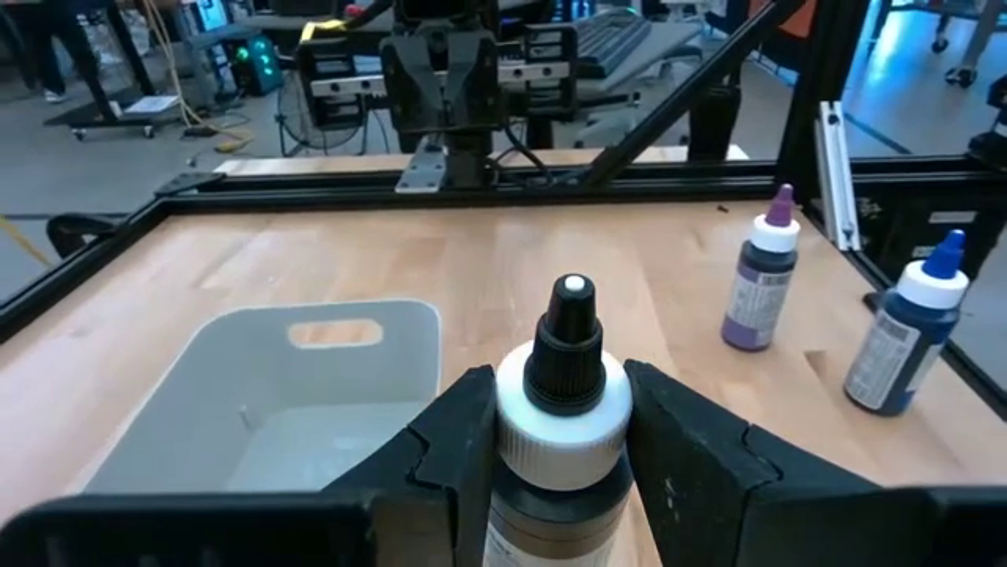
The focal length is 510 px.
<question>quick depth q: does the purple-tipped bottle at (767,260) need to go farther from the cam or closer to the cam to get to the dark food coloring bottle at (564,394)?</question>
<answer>closer</answer>
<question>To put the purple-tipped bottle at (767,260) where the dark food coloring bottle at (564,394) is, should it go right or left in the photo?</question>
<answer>left</answer>
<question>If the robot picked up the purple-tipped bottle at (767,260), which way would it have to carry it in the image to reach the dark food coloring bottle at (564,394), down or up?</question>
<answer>down</answer>
